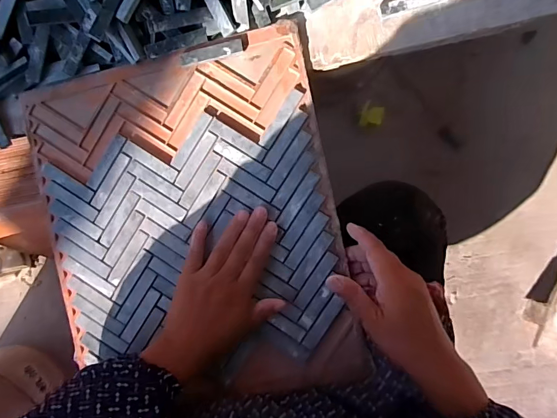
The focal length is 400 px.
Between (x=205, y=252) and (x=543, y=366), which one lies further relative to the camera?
(x=543, y=366)

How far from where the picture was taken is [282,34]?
0.405 meters

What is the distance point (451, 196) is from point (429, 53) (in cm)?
29.2

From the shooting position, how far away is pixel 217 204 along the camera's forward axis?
40.6 cm

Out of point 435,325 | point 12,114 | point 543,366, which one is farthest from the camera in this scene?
point 543,366

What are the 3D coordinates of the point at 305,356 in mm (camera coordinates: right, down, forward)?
(24, 150, 409)

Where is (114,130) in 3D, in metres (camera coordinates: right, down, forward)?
(-0.174, -0.082, 0.401)

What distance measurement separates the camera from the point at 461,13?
1.351ft

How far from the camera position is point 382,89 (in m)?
0.857

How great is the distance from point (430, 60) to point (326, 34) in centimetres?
53.8

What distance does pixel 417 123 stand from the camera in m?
0.874

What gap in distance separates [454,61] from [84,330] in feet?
2.796

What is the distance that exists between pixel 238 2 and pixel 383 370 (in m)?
0.378

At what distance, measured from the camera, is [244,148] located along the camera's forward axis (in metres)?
0.405

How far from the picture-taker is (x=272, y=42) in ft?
1.330

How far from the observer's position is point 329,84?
81.7 centimetres

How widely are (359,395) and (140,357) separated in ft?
0.698

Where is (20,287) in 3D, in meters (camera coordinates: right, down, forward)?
(-0.578, 0.176, 0.808)

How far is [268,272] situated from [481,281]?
59.5 centimetres

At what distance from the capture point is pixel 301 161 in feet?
1.335

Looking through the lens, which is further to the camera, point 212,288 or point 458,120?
point 458,120

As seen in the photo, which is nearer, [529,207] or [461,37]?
[461,37]

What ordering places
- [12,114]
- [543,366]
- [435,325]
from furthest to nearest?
1. [543,366]
2. [12,114]
3. [435,325]
